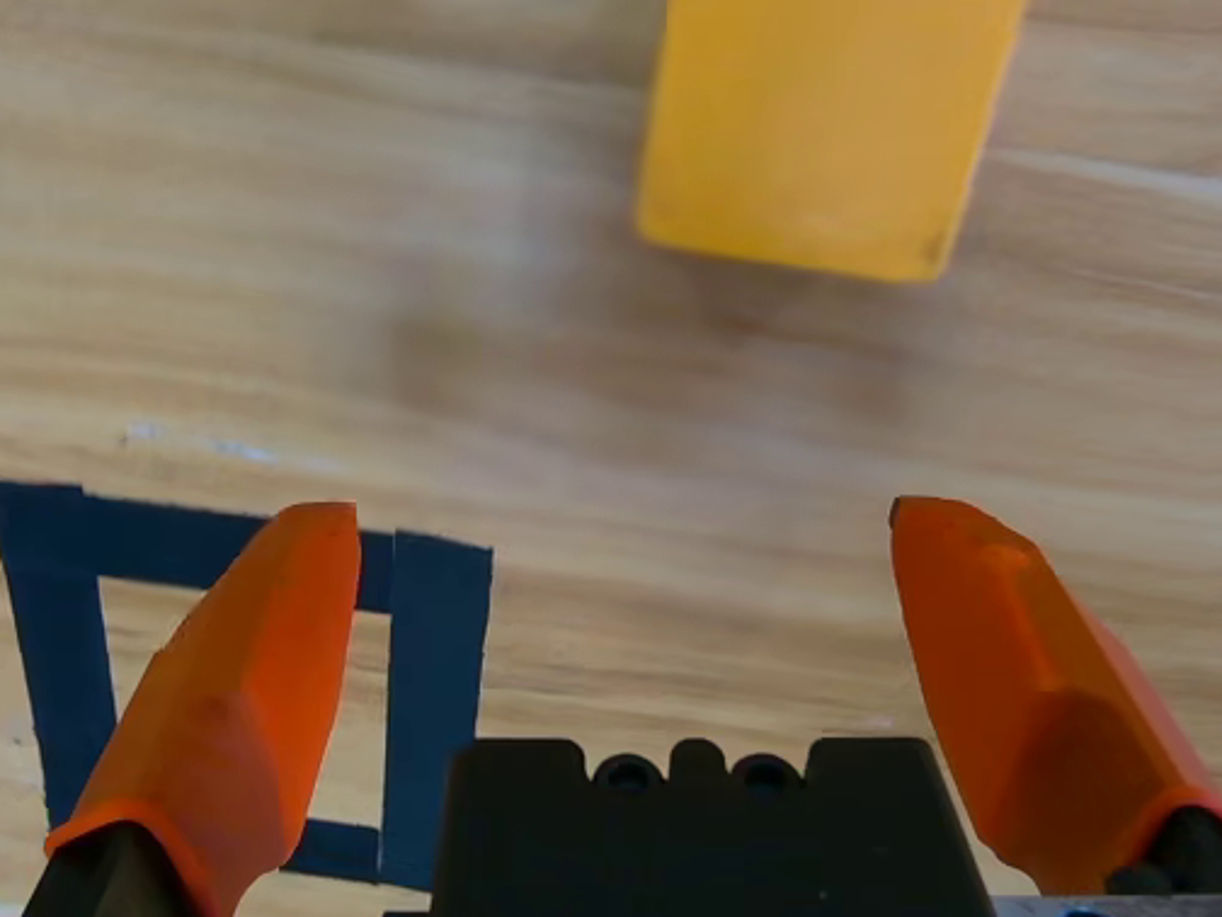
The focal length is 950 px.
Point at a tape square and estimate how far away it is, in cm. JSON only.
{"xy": [440, 680], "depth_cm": 20.5}
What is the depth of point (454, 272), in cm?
16.5
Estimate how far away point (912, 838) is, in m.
0.072
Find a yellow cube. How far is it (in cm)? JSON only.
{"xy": [832, 93], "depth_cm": 14.7}
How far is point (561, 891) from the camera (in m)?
0.068
